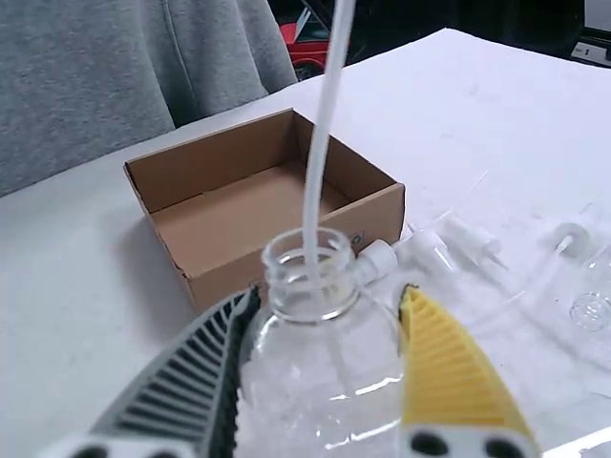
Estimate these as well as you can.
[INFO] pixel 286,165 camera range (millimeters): 420
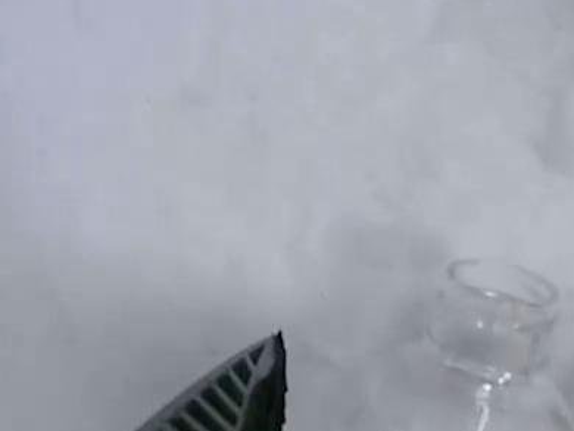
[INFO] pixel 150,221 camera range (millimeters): 132
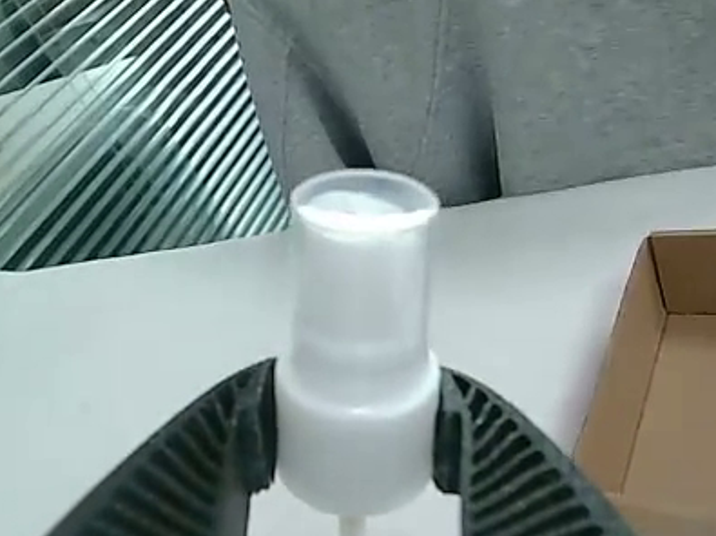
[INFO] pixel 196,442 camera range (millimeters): 111
